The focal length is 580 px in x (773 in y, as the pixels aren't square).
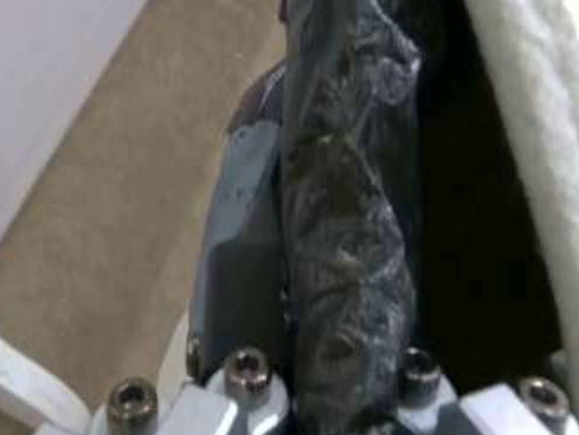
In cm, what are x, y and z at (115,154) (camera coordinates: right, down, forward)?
(-18.4, -4.9, 60.0)

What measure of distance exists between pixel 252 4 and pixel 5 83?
374mm

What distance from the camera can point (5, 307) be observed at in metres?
0.50

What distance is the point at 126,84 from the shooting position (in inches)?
25.20

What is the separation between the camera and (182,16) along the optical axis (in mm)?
707

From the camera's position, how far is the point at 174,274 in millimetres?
560

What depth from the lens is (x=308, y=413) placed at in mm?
94

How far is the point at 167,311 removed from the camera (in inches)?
21.41

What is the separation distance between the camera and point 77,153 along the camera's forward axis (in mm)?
587

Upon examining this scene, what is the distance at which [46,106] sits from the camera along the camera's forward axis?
0.52 meters

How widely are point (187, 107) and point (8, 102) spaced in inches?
8.94

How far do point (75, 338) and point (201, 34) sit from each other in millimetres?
325

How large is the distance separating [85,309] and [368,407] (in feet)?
1.56

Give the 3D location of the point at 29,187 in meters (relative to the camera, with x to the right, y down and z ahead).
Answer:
(-0.249, -0.021, 0.536)

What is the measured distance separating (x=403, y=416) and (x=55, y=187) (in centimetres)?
53.6

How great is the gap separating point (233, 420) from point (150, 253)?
49.7 centimetres

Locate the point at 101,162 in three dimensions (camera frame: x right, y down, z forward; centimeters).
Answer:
(-19.6, -4.2, 59.1)

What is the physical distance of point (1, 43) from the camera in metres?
0.42
